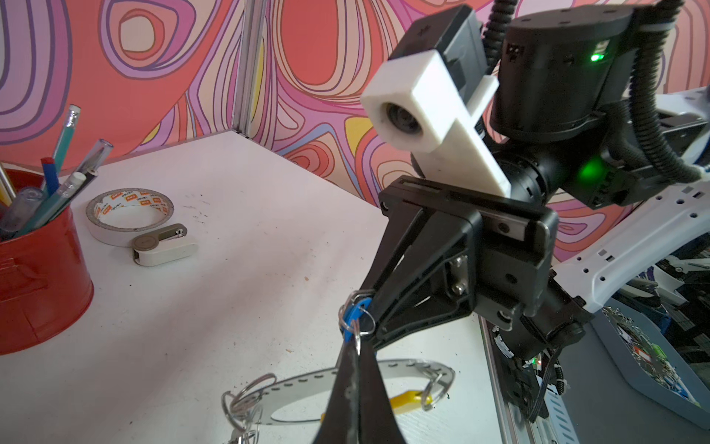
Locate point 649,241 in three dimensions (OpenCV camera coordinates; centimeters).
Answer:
(36.6, 2.8, 31.1)

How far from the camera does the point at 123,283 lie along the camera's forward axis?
0.29 meters

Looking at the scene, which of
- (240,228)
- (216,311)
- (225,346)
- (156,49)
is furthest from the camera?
(156,49)

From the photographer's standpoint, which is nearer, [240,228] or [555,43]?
[555,43]

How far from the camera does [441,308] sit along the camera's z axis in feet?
0.48

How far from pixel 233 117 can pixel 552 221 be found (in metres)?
0.79

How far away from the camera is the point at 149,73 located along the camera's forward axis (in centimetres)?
45.9

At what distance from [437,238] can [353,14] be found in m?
0.62

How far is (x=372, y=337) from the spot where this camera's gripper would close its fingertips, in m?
0.03

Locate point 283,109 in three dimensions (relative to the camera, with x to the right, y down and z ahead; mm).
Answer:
(-207, -286, 700)

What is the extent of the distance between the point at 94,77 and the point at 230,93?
30.7 cm

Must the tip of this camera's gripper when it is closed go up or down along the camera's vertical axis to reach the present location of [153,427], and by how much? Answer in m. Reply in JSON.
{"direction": "down", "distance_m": 0.117}

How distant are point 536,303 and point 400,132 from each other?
11.5 centimetres

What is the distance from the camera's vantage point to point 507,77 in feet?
0.50

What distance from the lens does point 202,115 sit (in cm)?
61.0

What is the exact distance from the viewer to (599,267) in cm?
33.3

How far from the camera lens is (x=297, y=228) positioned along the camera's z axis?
0.48 meters

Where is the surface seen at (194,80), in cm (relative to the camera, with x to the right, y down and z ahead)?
(-36.1, -28.5, 54.9)

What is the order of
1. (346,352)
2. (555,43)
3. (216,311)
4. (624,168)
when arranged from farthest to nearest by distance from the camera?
(216,311) > (624,168) > (555,43) > (346,352)

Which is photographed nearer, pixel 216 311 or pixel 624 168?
pixel 624 168

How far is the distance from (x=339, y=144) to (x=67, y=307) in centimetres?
58.1

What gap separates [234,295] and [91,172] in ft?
0.65

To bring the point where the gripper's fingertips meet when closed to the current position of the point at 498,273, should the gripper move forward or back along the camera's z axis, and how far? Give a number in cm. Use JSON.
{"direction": "forward", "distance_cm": 4.5}

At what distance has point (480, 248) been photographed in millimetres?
139

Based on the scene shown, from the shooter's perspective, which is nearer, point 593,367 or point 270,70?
point 593,367

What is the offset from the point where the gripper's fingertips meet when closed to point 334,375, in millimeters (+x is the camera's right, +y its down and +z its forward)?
(-10, 18, 22)

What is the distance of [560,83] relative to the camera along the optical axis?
13.8 cm
